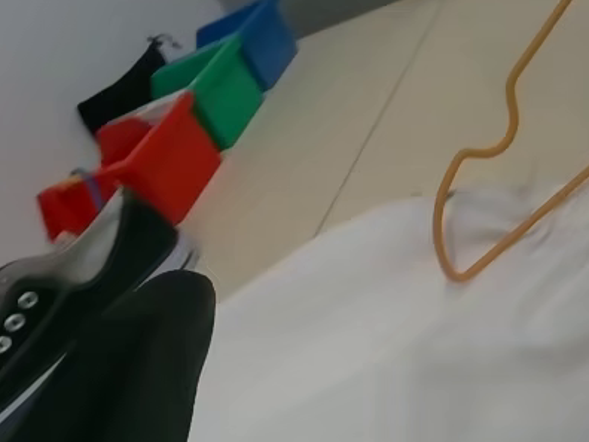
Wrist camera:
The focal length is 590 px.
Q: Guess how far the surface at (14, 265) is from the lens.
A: 44.1 cm
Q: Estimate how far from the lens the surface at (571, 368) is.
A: 20.4 cm
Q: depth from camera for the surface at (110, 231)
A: 46.7 cm
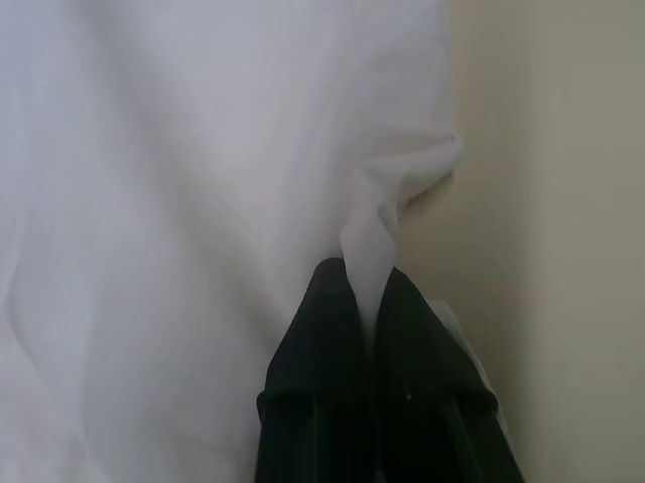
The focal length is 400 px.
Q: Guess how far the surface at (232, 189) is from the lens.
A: 9.9 cm
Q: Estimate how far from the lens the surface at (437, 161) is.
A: 9.6 cm
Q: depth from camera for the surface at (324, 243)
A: 8.9 cm
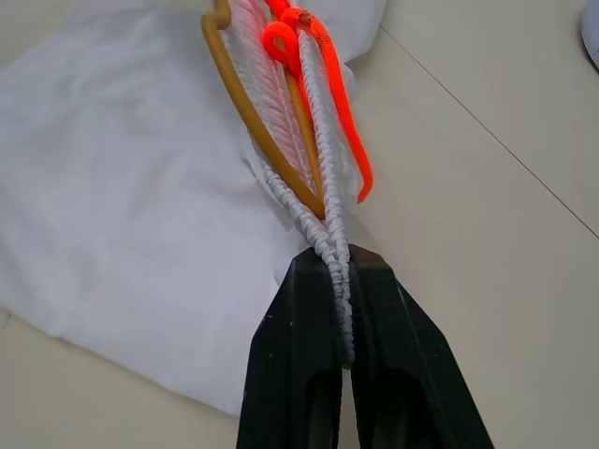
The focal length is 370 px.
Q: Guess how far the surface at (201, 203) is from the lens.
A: 21.3 cm
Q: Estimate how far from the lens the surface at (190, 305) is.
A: 18.5 cm
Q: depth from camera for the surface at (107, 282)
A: 18.6 cm
